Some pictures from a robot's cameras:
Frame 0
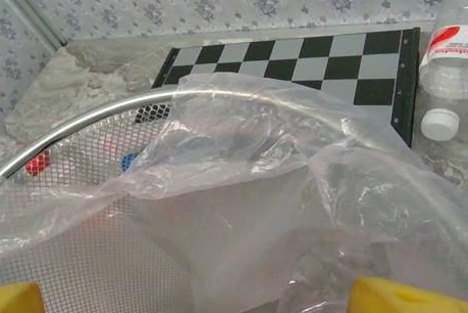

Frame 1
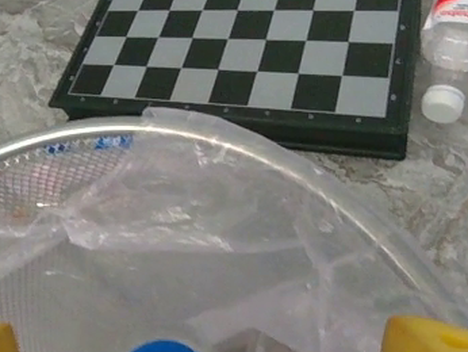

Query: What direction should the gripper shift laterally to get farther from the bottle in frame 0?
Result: Left
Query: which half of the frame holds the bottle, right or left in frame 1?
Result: Right
